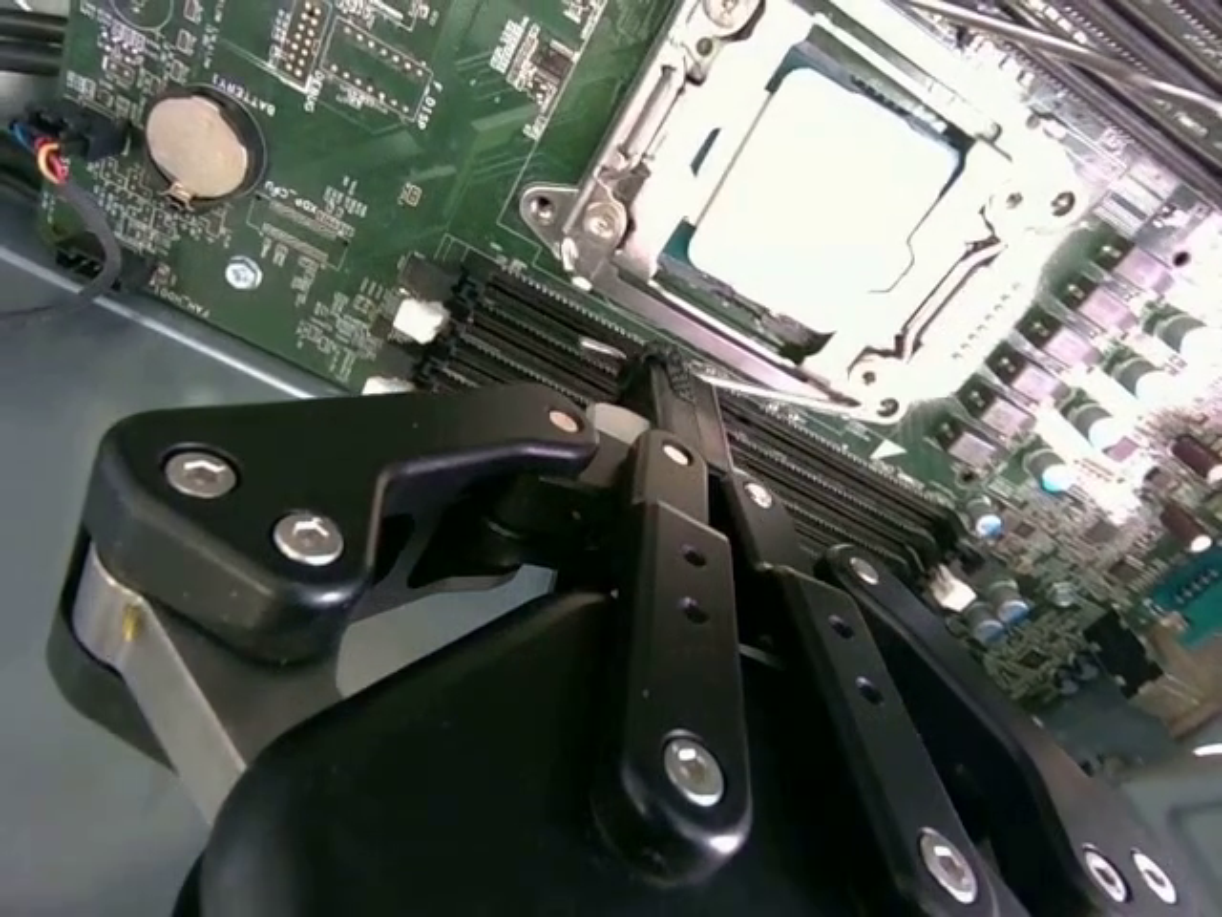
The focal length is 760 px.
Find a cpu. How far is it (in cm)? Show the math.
Location: (823, 186)
Opposite edges: (767, 308), (881, 107)
Size in pixels = √((881 − 767)² + (308 − 107)²) = 231 px
Real size ≈ 4.4 cm
Depth = focal length × real size ÷ size in pixels = 760 × 4.4 ÷ 231 = 14.5 cm
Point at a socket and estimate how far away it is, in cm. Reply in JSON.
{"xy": [652, 182], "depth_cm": 15.2}
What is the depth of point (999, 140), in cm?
15.1
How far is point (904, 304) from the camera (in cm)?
16.5
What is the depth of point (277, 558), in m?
0.07
